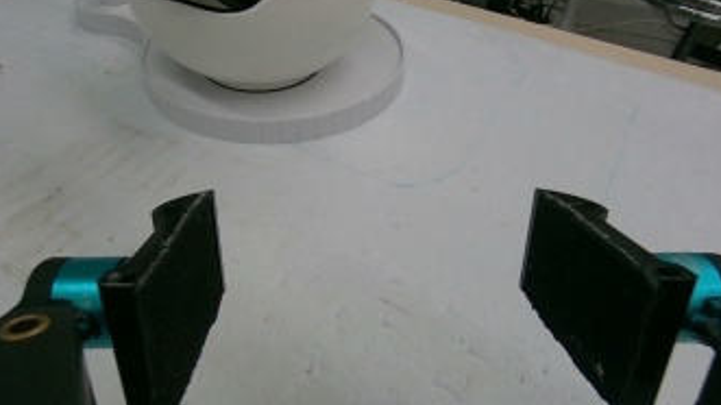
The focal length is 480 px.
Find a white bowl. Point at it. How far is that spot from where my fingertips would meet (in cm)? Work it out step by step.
Where the fingertips would meet: pixel (372, 275), depth: about 11.2 cm
White bowl: pixel (260, 46), depth: about 22.5 cm
Ahead = object depth - fingertip depth = 22.5 - 11.2 = 11.3 cm
Right of the fingertips: about -4.4 cm
Down from the fingertips: about -10.2 cm
Total distance = sqrt(ahead^2 + right^2 + down^2) = sqrt(11.3^2 + (-4.4)^2 + (-10.2)^2) = 15.8 cm
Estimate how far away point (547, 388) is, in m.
0.169
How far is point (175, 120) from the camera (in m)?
0.269
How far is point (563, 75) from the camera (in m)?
0.311
